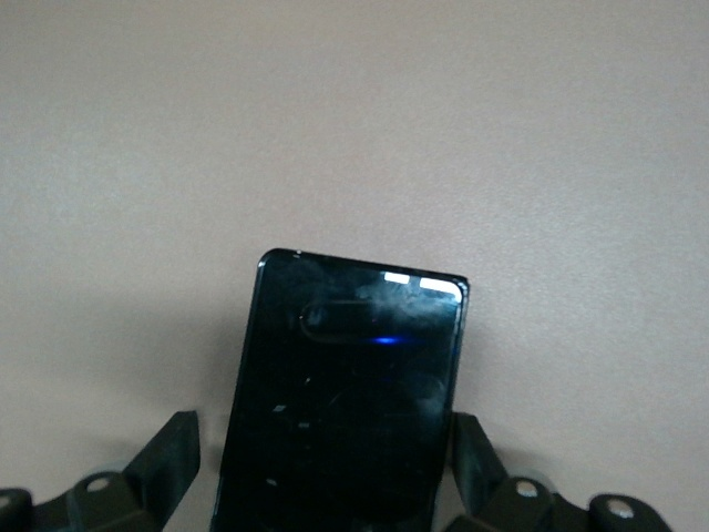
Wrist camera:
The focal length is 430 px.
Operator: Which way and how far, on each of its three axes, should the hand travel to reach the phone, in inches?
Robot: right by 0.2in / up by 0.6in / back by 1.1in
